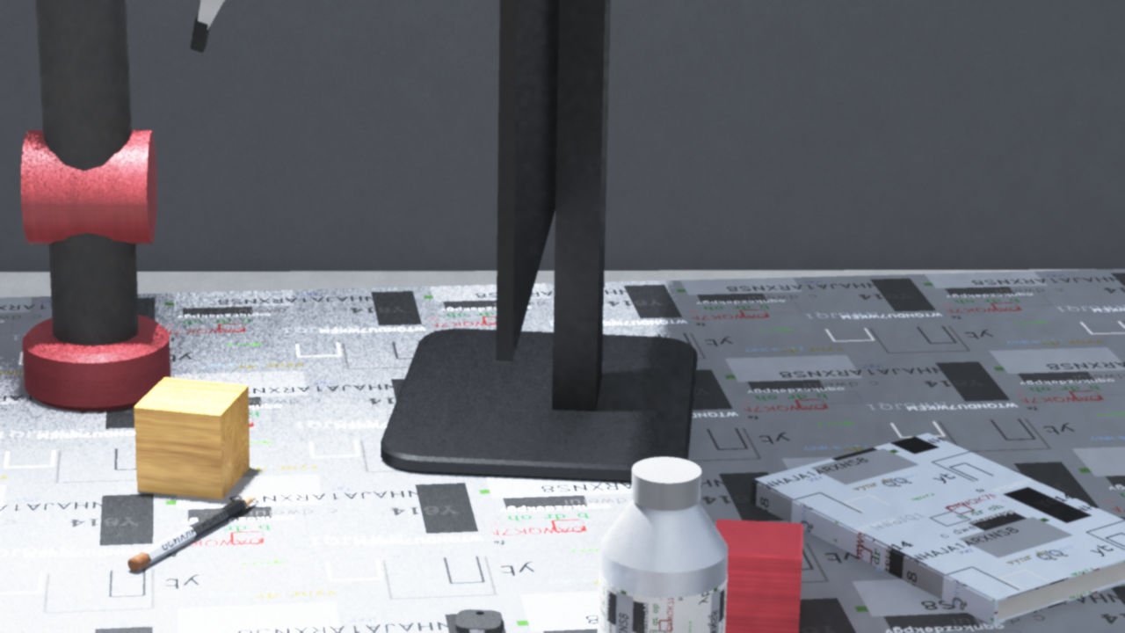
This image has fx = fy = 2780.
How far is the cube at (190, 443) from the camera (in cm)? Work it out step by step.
Real size ≈ 6.4 cm
Opposite edges: (186, 495), (197, 381)
Apparent size = √((197 − 186)² + (495 − 381)²) = 115 px
Distance = focal length × real size / apparent size = 2780 × 6.4 / 115 = 154.7 cm
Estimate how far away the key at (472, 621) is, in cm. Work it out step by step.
Real size ≈ 2.2 cm
Opposite edges: (455, 621), (501, 621)
Apparent size = 501 − 455 = 46 px
Distance = focal length × real size / apparent size = 2780 × 2.2 / 46 = 133.0 cm
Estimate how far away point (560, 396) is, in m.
1.58
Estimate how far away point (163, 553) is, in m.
1.40
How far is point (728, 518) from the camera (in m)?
1.46
